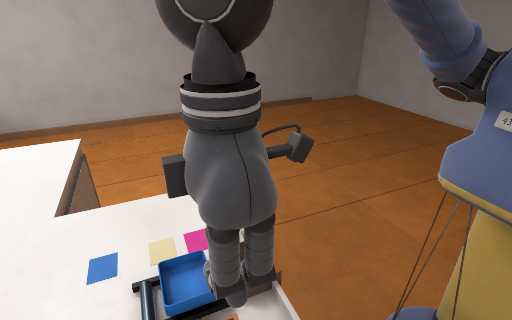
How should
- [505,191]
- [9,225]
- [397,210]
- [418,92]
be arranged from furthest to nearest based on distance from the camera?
[418,92]
[397,210]
[9,225]
[505,191]

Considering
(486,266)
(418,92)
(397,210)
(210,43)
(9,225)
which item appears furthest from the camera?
(418,92)

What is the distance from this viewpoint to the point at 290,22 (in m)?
4.778

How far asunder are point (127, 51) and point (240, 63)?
447.3 centimetres

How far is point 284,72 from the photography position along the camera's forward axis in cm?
510.7

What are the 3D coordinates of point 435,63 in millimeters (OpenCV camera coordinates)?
(466, -250, 735)

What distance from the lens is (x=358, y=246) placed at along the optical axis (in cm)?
198.4

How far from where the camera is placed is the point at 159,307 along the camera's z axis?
2.085 ft

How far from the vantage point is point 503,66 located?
684mm

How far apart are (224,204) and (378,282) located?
1842 mm

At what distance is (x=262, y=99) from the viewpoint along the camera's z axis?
515.2 cm

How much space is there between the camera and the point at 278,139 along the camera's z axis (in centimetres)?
377.5

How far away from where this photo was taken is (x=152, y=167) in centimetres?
308.2

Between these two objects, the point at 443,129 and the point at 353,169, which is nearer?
the point at 353,169

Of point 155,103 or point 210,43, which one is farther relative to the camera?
point 155,103

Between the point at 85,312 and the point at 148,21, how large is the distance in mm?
4200

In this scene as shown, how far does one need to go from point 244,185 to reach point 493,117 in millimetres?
817

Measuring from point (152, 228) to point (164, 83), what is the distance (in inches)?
154.62

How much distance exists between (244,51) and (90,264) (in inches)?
174.72

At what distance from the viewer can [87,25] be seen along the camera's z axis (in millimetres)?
3720

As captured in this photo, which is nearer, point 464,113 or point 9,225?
point 9,225

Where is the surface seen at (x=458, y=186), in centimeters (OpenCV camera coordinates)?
(57.5, 7.5, 80.5)

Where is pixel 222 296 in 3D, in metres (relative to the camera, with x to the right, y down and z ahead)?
(-0.028, 0.113, 0.235)
